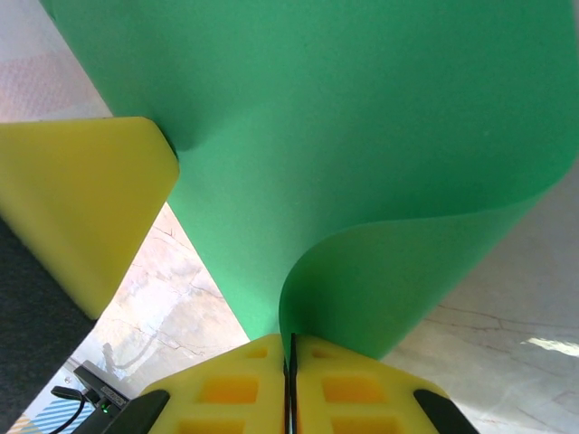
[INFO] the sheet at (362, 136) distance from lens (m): 0.060
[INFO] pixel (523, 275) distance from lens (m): 0.057
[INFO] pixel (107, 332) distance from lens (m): 0.253
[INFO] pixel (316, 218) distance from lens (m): 0.076
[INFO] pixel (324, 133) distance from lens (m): 0.064
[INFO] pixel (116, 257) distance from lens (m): 0.063
